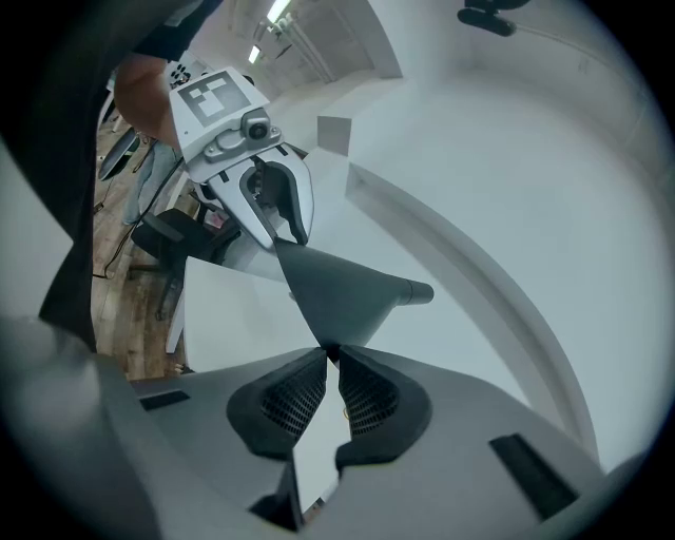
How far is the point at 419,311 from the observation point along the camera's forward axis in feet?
1.970

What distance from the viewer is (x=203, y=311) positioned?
38.9 cm

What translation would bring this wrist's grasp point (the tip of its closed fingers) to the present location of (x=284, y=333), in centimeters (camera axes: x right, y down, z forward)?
(-20.5, 21.4, 49.3)

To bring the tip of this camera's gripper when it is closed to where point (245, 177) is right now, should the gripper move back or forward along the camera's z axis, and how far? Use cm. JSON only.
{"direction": "forward", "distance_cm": 2.7}

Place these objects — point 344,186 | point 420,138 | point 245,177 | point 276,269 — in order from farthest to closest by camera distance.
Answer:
point 276,269 > point 344,186 > point 420,138 > point 245,177

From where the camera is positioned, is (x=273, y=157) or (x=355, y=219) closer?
(x=273, y=157)

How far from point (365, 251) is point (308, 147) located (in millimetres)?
1146

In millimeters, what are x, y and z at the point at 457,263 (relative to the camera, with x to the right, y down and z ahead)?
(498, -19, 569)

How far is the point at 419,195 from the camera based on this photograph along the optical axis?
559 millimetres

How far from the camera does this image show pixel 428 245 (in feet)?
2.122

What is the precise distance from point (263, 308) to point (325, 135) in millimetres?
1104

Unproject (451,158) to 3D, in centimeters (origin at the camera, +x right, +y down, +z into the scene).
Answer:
(49.4, -46.8, 51.7)

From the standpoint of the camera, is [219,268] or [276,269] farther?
[276,269]

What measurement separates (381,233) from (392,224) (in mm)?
76

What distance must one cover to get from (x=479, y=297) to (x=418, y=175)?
55.7cm

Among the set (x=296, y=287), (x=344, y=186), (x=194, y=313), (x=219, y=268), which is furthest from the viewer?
(x=344, y=186)

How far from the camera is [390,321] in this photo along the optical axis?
64.7cm

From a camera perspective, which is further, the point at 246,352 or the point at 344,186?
the point at 344,186

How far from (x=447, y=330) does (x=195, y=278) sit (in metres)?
0.932

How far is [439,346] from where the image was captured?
1.723 feet

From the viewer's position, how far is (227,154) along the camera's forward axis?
0.114 m

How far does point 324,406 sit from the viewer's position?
1.483ft

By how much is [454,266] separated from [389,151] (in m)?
0.636

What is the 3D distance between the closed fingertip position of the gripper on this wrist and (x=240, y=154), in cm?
18.8

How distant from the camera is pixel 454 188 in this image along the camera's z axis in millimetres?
494

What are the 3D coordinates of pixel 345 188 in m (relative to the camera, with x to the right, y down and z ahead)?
(0.054, -0.496, 0.932)

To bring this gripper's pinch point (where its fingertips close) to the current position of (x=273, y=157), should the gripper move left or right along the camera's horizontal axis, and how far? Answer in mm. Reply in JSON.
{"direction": "left", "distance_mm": 62}
